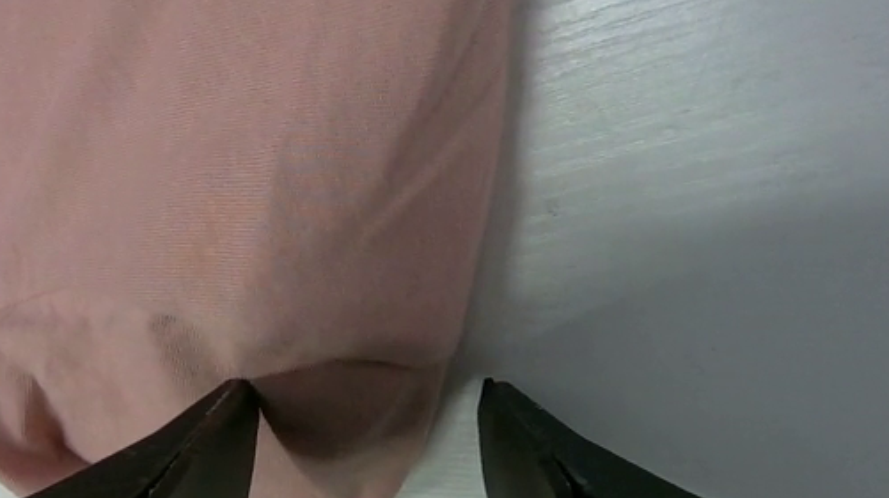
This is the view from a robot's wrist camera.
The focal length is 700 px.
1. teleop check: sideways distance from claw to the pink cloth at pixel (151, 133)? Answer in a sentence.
Relative to the jaws, the side-to-side position of the pink cloth is 5.0 centimeters to the left.
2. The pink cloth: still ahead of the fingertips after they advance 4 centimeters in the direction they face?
yes
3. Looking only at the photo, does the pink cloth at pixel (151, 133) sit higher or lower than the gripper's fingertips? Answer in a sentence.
The pink cloth at pixel (151, 133) is higher in the photo.
